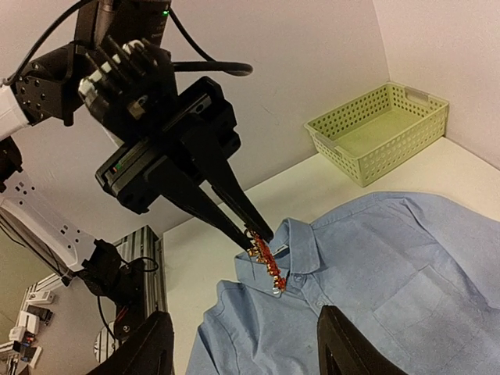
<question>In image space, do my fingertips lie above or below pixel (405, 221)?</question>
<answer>Below.</answer>
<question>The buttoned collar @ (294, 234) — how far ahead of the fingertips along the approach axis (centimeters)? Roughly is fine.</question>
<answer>31cm.</answer>
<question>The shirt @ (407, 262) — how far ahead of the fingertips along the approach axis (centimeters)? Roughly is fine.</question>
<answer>19cm.</answer>
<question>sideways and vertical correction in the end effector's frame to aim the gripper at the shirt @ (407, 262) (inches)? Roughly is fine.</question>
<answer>10in right, 6in down.</answer>
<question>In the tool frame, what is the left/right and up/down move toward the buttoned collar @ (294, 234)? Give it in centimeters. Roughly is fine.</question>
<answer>9cm right, 18cm down.</answer>
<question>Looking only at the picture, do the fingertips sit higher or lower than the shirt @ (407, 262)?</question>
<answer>Lower.</answer>
